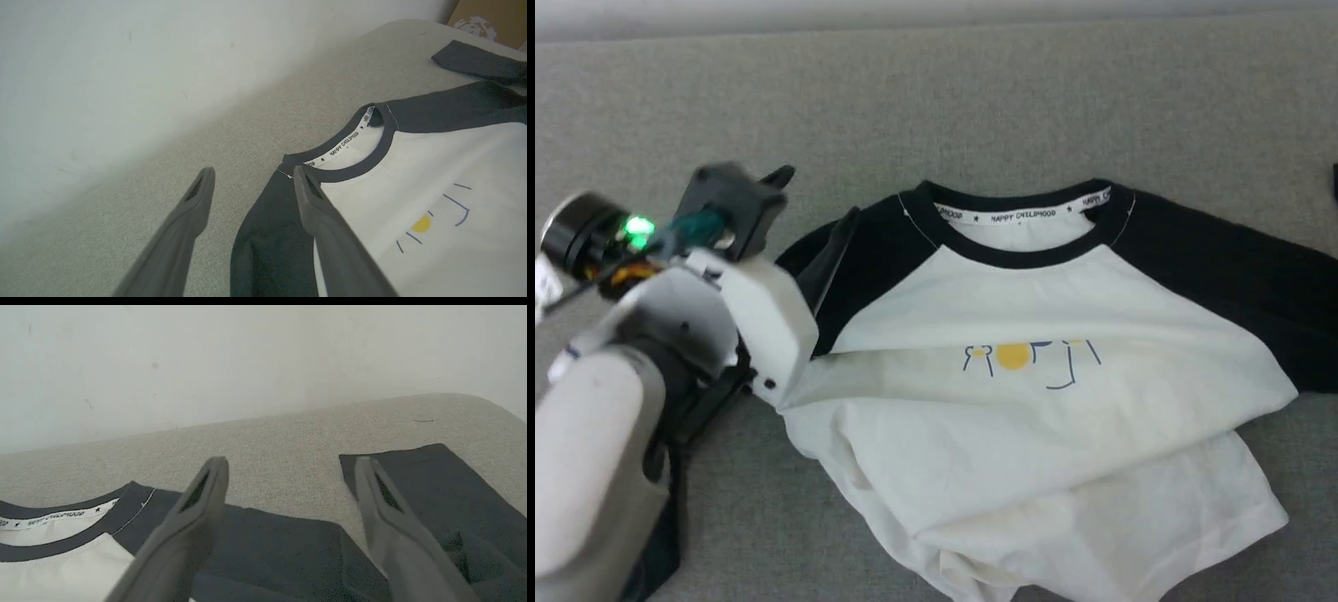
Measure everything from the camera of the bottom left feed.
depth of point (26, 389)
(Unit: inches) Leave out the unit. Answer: 20.8
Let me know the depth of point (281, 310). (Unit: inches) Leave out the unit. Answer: 17.5
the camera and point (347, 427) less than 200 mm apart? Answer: Nope.
